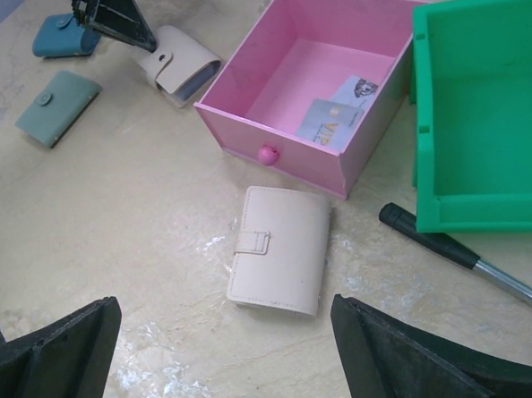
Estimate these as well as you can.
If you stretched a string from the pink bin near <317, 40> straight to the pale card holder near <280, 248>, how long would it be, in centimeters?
Around 26.1 centimeters
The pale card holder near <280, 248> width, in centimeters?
Around 7.5 centimeters
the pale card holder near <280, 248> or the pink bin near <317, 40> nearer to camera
The pale card holder
